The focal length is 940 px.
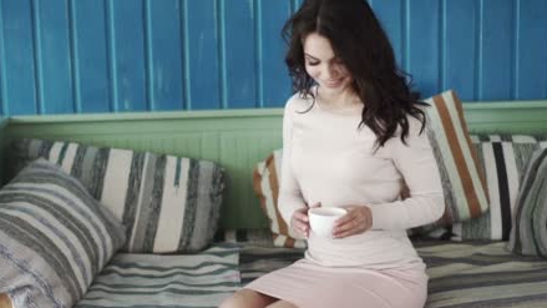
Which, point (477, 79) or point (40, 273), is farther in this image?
point (477, 79)

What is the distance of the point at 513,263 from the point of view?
8.68ft

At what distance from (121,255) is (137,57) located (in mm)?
650

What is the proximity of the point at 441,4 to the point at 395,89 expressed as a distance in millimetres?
953

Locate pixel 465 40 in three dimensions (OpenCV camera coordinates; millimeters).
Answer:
(623, -368, 3081)

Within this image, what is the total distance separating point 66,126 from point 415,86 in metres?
1.14

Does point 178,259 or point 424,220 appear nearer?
point 424,220

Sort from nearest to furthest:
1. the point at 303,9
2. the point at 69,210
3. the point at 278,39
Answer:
the point at 303,9, the point at 69,210, the point at 278,39

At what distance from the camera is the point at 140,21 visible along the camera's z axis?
3.00 m

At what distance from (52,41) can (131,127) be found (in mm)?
370

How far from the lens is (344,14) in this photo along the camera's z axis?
83.3 inches

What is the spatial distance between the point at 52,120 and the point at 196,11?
0.57 metres

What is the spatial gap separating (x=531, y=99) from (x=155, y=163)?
1.26 metres

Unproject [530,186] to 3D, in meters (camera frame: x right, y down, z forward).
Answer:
(0.75, 0.09, 2.76)

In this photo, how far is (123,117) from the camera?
3009 millimetres

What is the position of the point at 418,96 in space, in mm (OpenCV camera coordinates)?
(347, -137, 2271)

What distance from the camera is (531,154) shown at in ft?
9.47

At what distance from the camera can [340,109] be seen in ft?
7.49

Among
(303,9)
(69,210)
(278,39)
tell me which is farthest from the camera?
(278,39)

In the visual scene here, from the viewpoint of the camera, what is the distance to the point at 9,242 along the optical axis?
2.29m

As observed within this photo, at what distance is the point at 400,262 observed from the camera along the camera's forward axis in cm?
226

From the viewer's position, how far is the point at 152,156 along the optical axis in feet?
9.70
